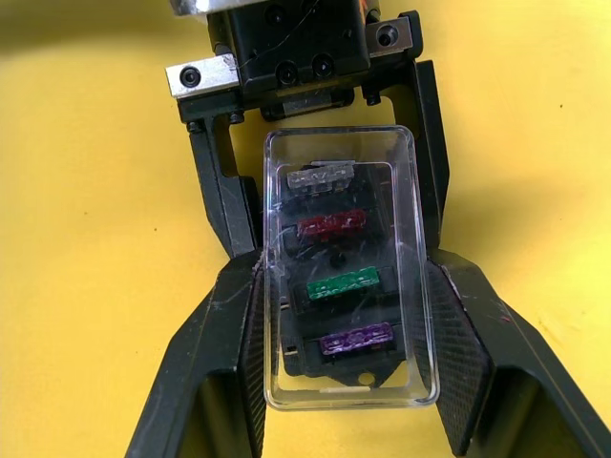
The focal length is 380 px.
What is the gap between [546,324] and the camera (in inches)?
4.81

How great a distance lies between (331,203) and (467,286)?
4.1cm

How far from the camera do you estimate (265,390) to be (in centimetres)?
8.4

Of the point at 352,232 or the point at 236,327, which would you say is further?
the point at 352,232

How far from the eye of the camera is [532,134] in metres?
0.13

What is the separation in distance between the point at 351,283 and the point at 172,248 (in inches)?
2.59

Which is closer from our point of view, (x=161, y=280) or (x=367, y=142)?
(x=367, y=142)

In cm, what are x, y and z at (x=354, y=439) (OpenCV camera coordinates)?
(1.4, 6.1, 10.7)

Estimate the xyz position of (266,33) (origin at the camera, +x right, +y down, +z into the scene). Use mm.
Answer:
(-10, -49, 96)

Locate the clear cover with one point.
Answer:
[401, 239]

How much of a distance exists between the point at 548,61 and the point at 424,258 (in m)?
0.11

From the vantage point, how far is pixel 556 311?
0.403 ft

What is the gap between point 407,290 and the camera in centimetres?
9.5

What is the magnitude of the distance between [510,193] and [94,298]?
0.481 feet

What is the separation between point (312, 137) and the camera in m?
0.10

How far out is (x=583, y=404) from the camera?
0.06 metres

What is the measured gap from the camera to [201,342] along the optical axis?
6.3 centimetres
